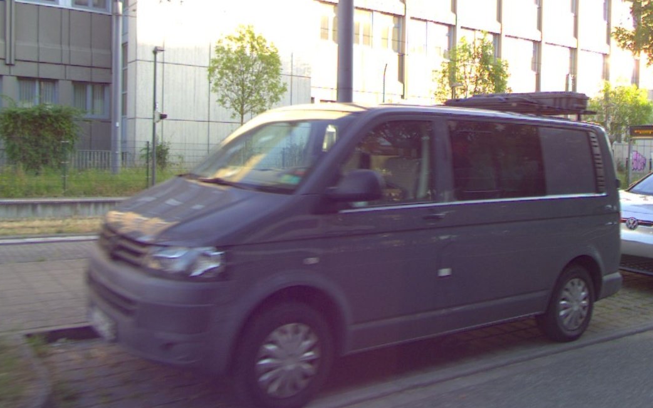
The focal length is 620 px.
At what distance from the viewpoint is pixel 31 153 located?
2176cm

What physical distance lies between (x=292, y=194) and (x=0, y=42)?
25223 mm

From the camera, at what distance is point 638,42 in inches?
467

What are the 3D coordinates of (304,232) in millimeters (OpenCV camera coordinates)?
(-132, 160, 3748)

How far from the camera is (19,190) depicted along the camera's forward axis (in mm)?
17980

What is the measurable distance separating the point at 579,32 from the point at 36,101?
38966 mm

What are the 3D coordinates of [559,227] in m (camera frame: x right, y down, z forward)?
(1.94, 0.18, 5.30)

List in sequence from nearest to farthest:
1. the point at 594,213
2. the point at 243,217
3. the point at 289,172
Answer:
the point at 243,217 < the point at 289,172 < the point at 594,213

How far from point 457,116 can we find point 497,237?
95 cm

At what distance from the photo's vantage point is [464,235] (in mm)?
4586

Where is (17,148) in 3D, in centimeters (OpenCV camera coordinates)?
(-1099, -189, 2155)

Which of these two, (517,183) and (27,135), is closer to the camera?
(517,183)

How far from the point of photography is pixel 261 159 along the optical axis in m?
4.40

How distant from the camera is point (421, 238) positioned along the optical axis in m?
4.32

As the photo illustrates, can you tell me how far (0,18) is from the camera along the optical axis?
24.5 meters

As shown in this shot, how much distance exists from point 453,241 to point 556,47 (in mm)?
45838

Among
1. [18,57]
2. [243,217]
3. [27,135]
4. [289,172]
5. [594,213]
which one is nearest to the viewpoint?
[243,217]

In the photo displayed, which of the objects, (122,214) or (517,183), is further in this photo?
(517,183)

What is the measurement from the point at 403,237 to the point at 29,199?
1421cm

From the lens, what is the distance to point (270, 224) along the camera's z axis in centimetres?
366

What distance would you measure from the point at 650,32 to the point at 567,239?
7986 millimetres

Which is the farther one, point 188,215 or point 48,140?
point 48,140

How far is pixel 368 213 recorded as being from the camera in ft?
13.4
